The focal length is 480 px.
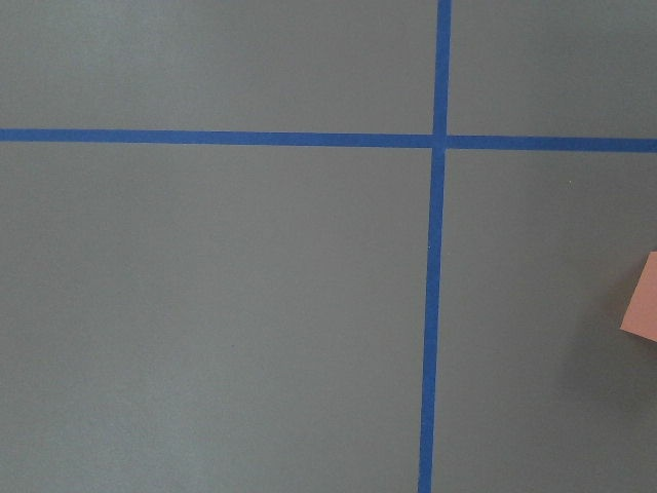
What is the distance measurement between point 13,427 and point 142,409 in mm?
115

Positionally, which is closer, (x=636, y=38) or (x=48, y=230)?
(x=636, y=38)

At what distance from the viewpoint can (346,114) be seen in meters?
0.372

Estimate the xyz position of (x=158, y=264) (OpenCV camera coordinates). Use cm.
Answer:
(-13.8, 1.3, 38.7)

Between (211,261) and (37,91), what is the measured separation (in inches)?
7.94

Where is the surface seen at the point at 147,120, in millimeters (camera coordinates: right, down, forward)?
(-146, -103, 384)

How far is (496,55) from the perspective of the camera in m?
0.362

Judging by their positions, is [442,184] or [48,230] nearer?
[442,184]

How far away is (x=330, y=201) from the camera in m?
0.375

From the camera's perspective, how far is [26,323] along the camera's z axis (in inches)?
15.63

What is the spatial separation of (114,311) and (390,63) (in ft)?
0.976

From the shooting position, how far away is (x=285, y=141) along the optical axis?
376 millimetres

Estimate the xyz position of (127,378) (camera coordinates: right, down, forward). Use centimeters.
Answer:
(-16.5, 10.7, 39.2)

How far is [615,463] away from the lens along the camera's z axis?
36.2 cm

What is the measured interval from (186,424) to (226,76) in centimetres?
28.3

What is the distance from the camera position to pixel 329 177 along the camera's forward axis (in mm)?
374

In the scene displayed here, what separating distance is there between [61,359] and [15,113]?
208 millimetres

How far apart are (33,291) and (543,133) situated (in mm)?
428

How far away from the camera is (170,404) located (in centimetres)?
38.9

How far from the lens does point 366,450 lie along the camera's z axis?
1.238ft
